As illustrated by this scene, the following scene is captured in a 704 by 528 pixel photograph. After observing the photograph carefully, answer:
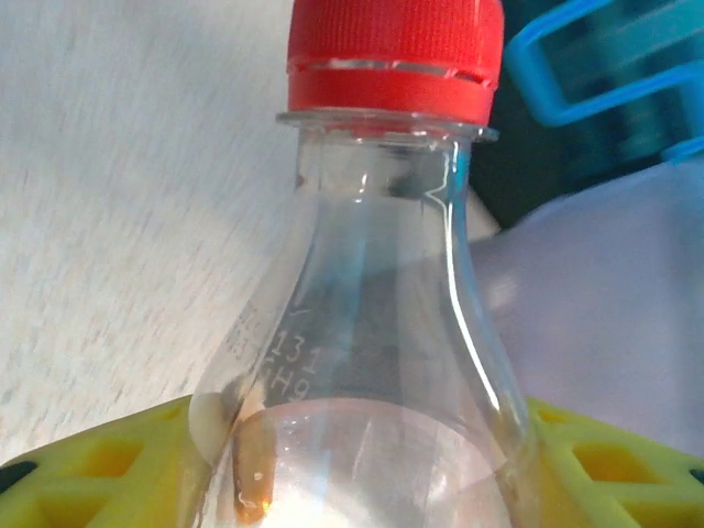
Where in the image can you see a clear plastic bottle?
(375, 330)

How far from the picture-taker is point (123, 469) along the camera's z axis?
0.226 ft

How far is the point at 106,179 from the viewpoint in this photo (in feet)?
0.89

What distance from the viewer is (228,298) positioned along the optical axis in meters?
0.32

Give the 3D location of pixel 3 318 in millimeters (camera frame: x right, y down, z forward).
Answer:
(-184, 29, 224)

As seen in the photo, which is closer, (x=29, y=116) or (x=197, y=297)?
(x=29, y=116)

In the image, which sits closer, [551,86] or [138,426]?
[138,426]

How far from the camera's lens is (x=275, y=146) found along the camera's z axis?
0.38m

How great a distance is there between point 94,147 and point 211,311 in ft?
0.43

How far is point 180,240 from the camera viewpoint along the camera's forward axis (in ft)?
0.99

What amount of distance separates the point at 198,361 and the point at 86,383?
0.07 metres

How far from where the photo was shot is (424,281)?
0.08 meters

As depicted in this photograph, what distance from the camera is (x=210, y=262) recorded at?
31.7 centimetres

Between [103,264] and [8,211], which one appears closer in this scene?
[8,211]

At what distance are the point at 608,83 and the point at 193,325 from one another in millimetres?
478

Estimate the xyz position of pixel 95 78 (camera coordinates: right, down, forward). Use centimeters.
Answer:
(-16.7, -12.0, 27.5)

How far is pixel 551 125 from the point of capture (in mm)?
514

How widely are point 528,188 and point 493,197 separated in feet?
0.17
